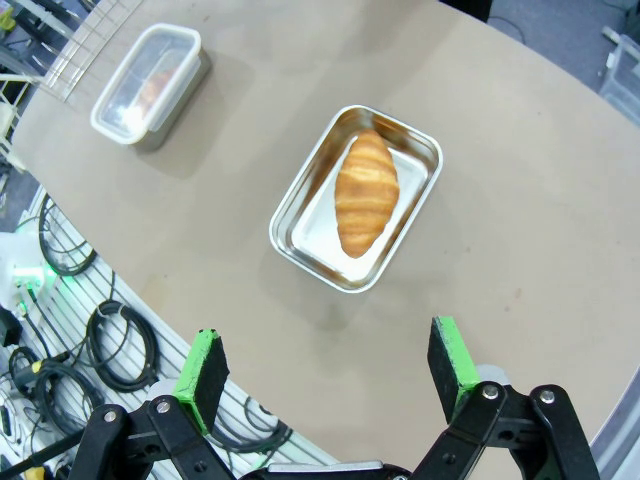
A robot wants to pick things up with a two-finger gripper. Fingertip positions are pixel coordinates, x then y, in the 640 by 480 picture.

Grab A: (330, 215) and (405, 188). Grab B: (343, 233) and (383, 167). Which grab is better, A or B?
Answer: A

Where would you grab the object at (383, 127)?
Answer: [[330, 181], [398, 219]]

